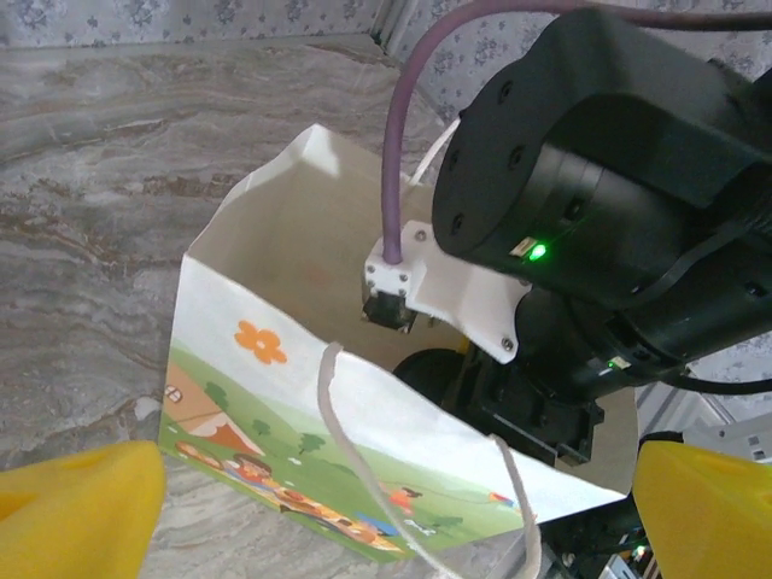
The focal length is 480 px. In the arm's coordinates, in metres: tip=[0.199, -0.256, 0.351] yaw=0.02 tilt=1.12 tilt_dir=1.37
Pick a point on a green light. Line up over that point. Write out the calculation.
Green light: pixel (538, 252)
Spot straight below the gripper: below the picture
Offset right in the picture ≈ 0.033 m
Offset up in the picture ≈ 0.055 m
Picture right, in the arm's axes = (cos(yaw), sin(yaw)) = (cos(0.02), sin(0.02)) = (1.000, 0.020)
Picture up, in the arm's axes = (-sin(yaw), cos(yaw)) = (-0.020, 1.000)
Move = offset right × picture right + offset up × picture up = 0.033 × (1.000, 0.020) + 0.055 × (-0.020, 1.000) = (0.032, 0.056) m
New position = tip + move = (0.199, -0.256) + (0.032, 0.056) = (0.231, -0.200) m
Distance to move = √(0.032² + 0.056²) = 0.064 m
Lined up already (within 0.02 m)? 0.064 ≥ 0.02, so no
